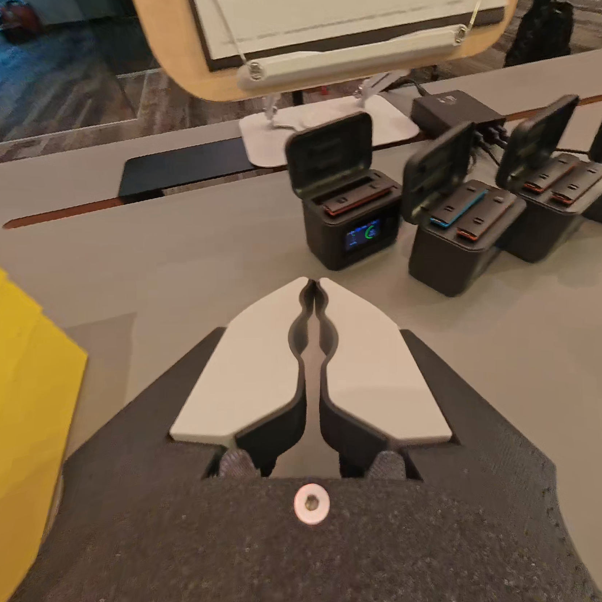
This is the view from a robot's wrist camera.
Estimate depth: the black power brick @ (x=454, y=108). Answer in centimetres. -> 35.0
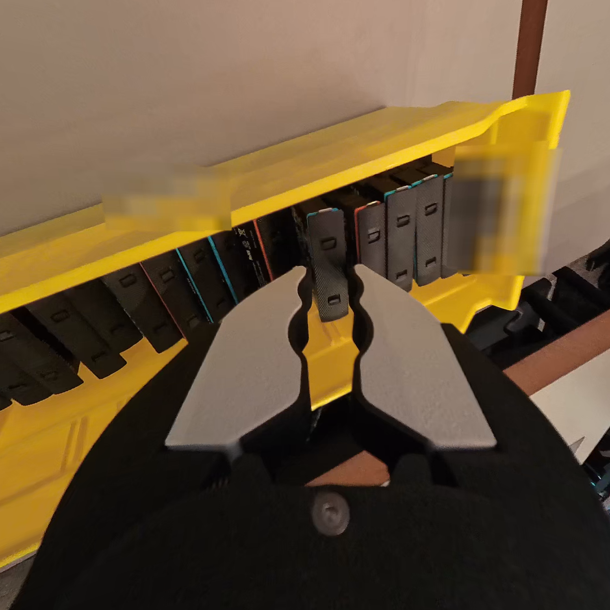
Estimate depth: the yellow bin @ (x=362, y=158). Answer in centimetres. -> 9.8
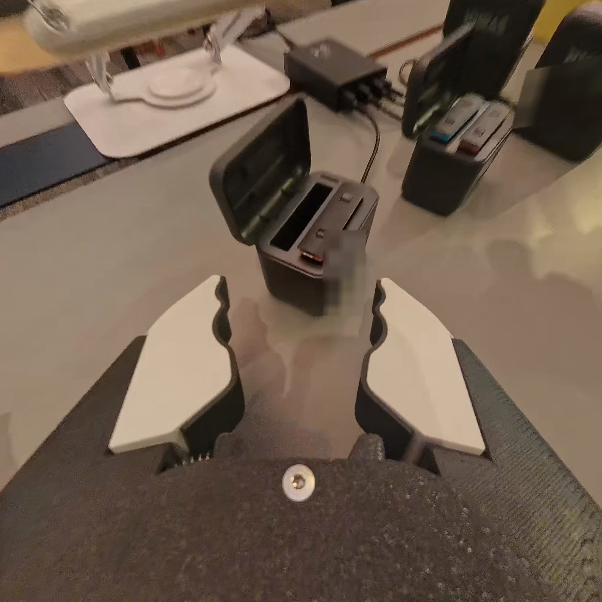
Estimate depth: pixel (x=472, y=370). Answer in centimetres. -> 7.7
